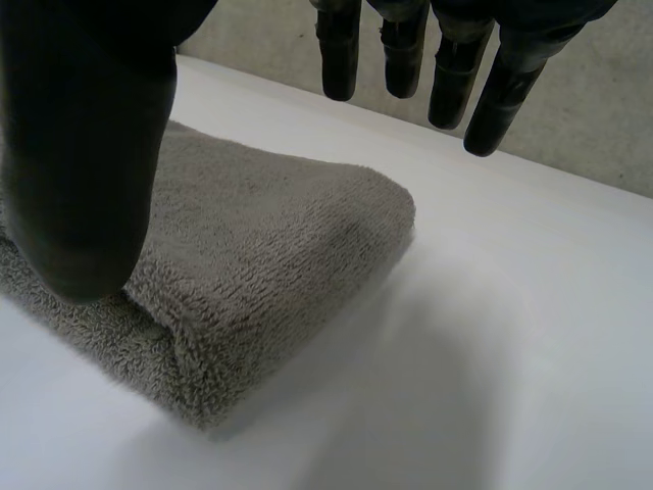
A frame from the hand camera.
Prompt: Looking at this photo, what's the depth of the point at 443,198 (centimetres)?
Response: Roughly 44.9 cm

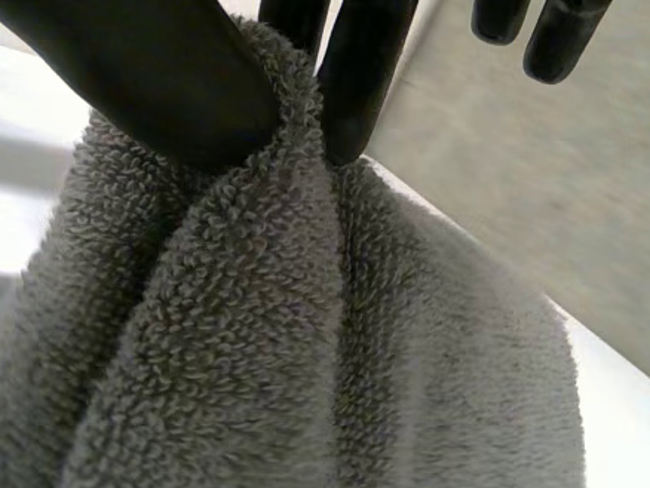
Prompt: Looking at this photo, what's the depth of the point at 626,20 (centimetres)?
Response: Roughly 69.6 cm

